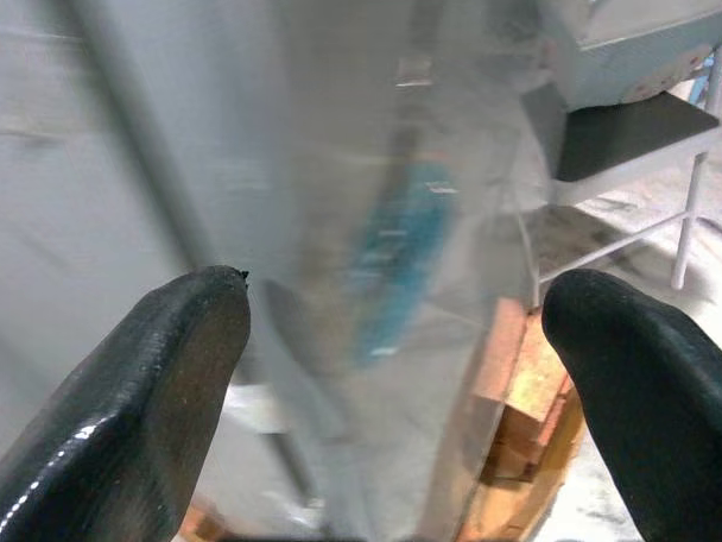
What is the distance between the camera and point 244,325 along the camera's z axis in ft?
0.324

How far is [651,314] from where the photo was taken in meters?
0.074

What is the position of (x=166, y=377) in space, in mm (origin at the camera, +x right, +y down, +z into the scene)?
(-26, 14, 66)

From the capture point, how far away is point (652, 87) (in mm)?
865

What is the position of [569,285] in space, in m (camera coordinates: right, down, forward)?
(0.043, 0.003, 0.099)

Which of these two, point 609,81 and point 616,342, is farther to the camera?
point 609,81

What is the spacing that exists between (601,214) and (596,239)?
0.104 m

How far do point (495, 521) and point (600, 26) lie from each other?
73.0 cm

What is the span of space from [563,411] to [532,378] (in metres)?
0.138

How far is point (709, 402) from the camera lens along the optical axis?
6.0cm

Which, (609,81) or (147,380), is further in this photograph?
(609,81)

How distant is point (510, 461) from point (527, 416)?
13.8 centimetres

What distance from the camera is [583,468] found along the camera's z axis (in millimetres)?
815

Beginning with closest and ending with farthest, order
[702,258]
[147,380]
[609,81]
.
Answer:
[147,380] → [609,81] → [702,258]

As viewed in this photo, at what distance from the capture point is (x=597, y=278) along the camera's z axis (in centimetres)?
9.7

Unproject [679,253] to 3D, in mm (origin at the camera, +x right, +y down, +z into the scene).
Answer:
(672, -36, 1001)

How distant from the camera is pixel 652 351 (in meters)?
0.070

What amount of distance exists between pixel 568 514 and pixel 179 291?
0.873 metres

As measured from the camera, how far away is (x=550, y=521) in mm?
771

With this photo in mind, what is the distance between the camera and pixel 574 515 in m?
0.773

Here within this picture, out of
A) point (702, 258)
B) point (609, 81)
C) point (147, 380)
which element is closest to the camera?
point (147, 380)

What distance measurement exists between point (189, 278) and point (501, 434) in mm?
773
